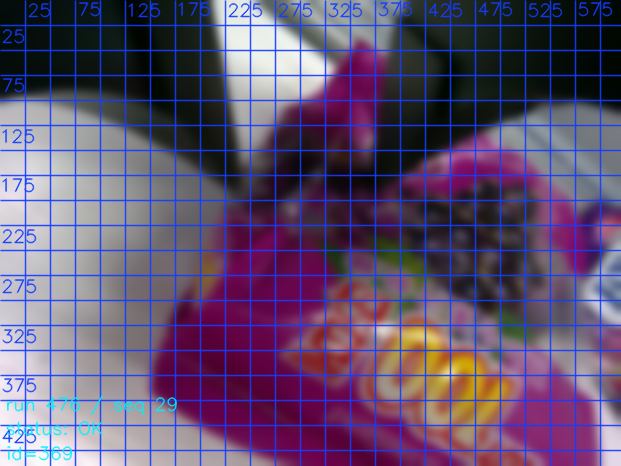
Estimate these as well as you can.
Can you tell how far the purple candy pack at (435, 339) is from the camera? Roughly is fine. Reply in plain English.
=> The purple candy pack at (435, 339) sits about 101mm away.
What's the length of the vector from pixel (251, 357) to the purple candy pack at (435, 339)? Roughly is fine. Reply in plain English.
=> Estimated: 49mm.
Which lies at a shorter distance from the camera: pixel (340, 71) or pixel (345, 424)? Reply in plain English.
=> Looks like pixel (345, 424).
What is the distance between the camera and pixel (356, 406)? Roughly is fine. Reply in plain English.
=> The depth is 94mm.
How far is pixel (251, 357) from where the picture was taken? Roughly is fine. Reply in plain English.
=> I'd estimate 91mm.
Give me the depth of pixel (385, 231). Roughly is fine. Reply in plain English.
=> I'd say 117mm.
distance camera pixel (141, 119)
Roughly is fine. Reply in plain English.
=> Looks like 79mm.
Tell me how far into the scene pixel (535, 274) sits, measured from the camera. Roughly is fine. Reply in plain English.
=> I'd estimate 138mm.
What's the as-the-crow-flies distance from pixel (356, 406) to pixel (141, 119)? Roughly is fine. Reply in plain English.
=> Approximately 83mm.
